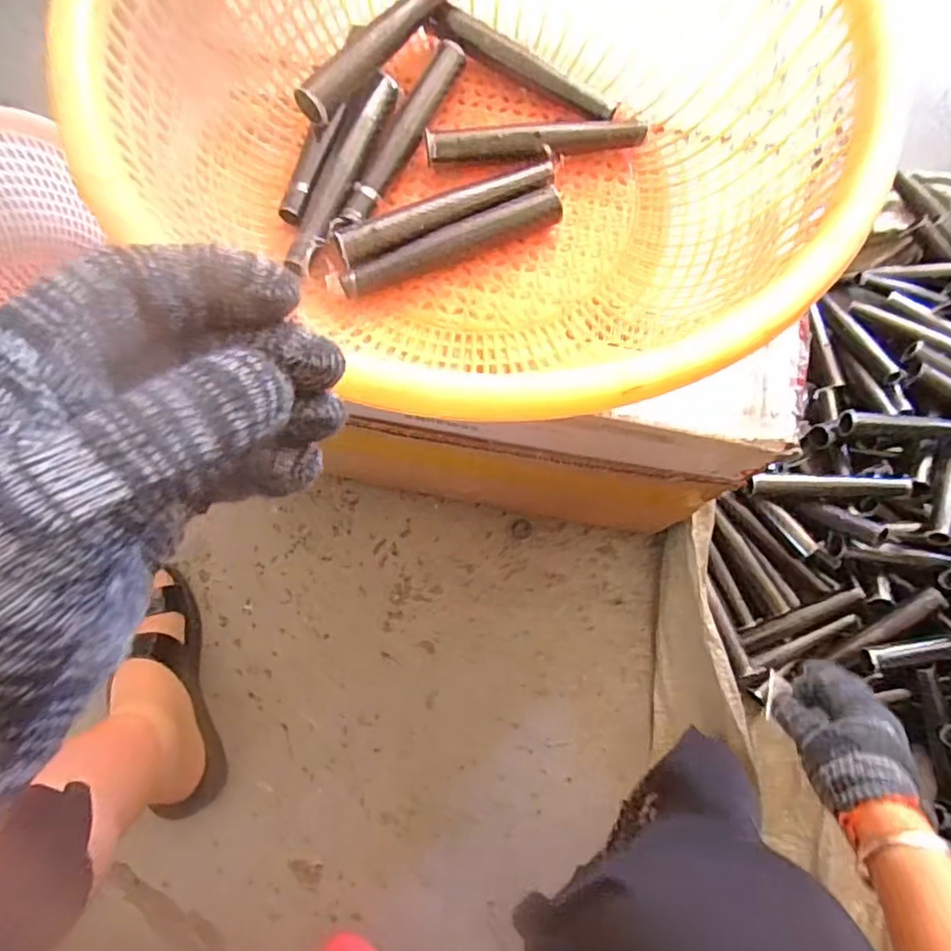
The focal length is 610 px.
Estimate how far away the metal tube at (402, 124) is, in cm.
40.8
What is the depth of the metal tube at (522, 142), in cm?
40.5
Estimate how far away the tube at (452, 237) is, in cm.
39.1
